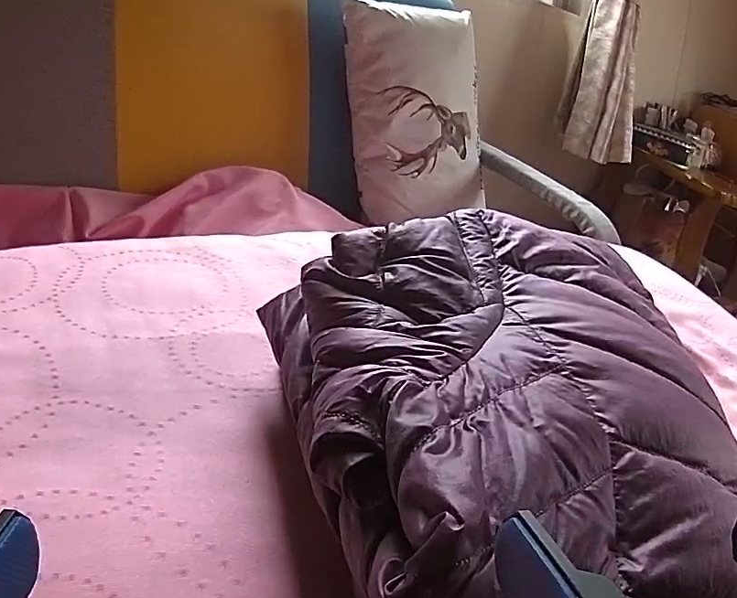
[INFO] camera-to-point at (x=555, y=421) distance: 20 cm
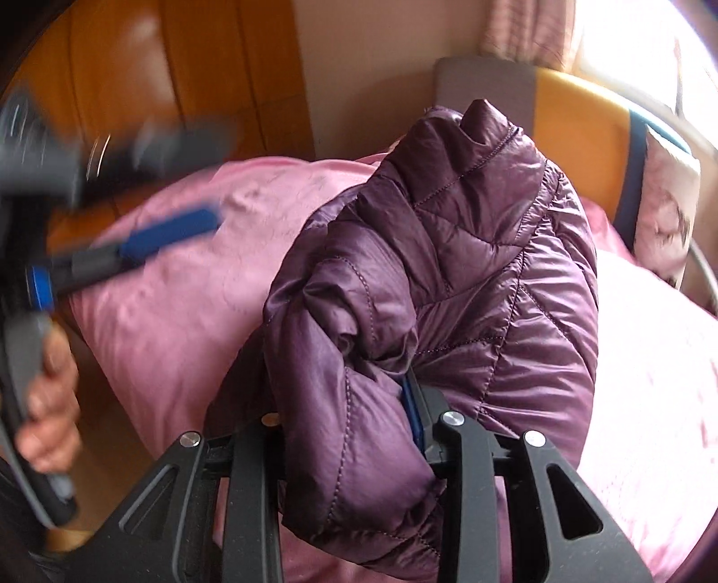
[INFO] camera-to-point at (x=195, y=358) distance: 30 cm
